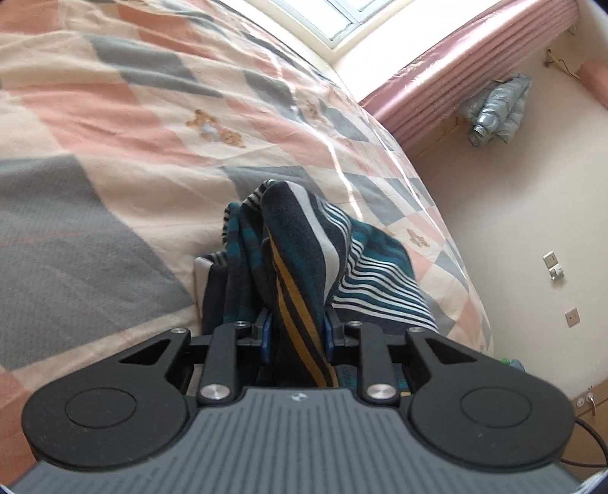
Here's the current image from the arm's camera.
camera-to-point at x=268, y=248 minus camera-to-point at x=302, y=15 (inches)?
-59.4 in
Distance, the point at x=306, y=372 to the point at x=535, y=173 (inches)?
82.5 in
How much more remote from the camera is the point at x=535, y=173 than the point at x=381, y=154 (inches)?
21.5 in
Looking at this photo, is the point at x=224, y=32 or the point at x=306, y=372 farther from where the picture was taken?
The point at x=224, y=32
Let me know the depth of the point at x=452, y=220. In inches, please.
70.6 in
